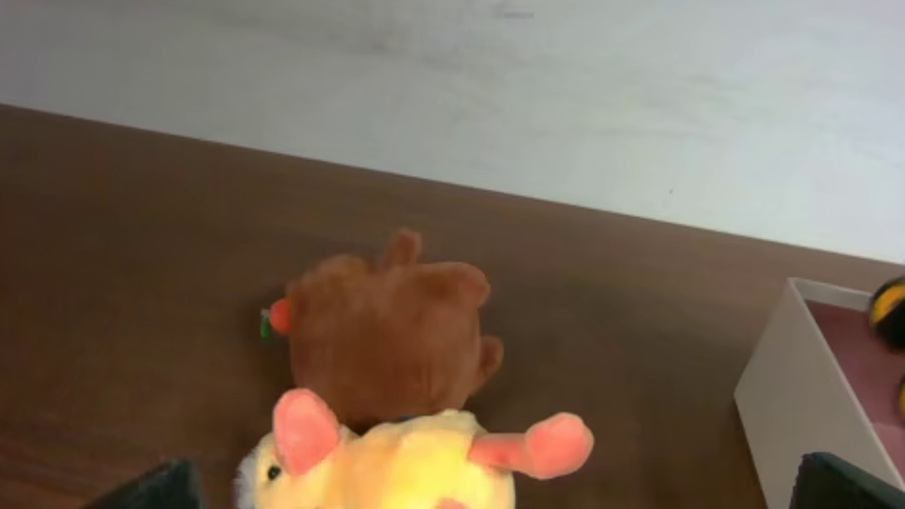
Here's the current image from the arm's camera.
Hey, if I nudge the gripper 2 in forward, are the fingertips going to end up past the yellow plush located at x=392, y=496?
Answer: no
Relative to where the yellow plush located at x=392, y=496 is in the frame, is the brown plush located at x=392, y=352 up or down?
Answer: up
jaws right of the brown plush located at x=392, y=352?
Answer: yes
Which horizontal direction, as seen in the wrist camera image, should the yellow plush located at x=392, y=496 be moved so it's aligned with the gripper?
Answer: right
